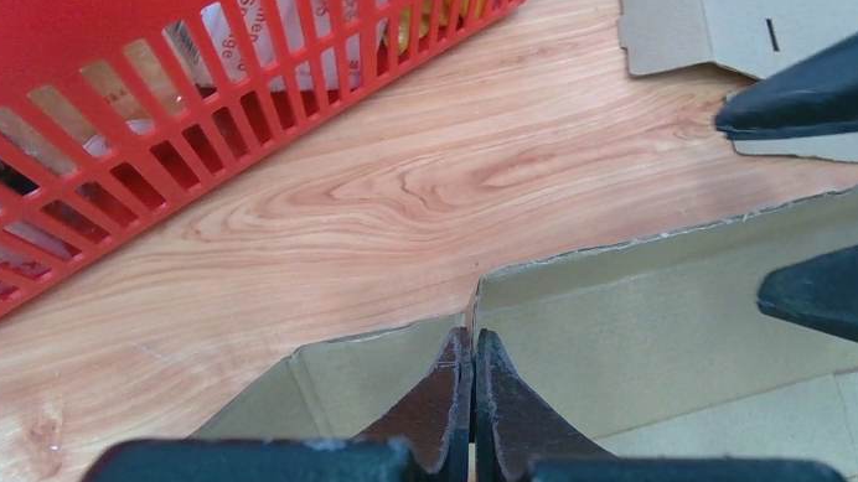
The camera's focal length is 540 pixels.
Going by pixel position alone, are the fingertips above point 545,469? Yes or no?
yes
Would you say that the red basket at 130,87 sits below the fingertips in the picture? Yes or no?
no
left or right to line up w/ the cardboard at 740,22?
right
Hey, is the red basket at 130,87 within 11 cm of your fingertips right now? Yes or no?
no
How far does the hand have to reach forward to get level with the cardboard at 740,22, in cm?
~27.1 cm
